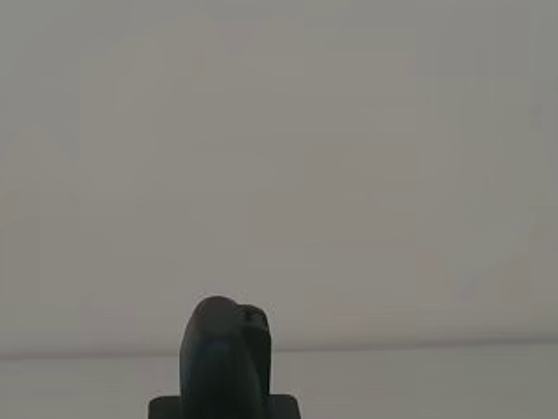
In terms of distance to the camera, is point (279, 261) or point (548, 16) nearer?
point (548, 16)

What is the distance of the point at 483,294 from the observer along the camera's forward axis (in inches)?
22.59

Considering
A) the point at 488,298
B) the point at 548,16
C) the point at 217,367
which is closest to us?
the point at 217,367

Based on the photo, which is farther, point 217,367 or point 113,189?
point 113,189

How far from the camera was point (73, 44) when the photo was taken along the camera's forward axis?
49.7 cm

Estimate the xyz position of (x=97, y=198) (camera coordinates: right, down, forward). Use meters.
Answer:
(-0.149, -0.009, 0.558)

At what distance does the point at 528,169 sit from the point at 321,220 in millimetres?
152

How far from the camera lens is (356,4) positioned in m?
0.472

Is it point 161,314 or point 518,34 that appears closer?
point 518,34

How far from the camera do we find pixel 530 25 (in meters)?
0.473

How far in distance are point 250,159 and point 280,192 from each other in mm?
36

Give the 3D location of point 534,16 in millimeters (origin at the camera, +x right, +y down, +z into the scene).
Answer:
(158, -120, 471)

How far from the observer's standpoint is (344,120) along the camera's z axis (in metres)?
0.513

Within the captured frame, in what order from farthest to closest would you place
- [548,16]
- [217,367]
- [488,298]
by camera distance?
1. [488,298]
2. [548,16]
3. [217,367]

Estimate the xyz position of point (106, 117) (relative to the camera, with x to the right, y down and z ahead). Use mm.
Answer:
(-131, -70, 523)

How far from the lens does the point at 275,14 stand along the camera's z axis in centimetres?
47.9

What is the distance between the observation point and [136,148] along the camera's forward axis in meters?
0.535

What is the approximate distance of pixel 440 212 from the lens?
0.543 meters

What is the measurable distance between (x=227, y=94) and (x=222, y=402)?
384mm

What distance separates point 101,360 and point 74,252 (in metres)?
0.109

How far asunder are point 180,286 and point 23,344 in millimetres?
181

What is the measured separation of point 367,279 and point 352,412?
0.114 metres

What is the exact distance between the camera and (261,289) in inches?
23.16
